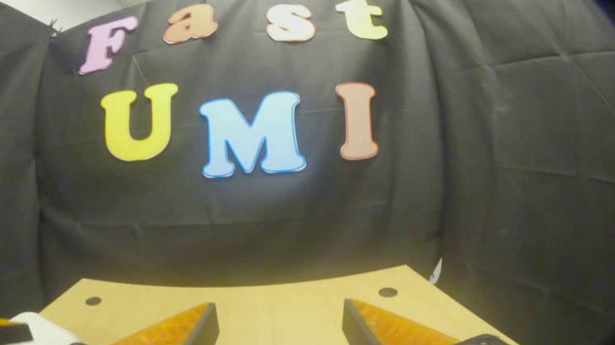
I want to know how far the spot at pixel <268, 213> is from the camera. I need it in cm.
85.5 centimeters
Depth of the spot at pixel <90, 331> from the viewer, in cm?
32.4 centimeters
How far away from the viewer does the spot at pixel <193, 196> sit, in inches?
32.1 inches
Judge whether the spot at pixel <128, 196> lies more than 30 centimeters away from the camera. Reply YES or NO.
YES
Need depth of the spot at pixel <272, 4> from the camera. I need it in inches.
38.1 inches
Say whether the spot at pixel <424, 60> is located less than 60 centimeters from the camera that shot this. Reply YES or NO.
NO
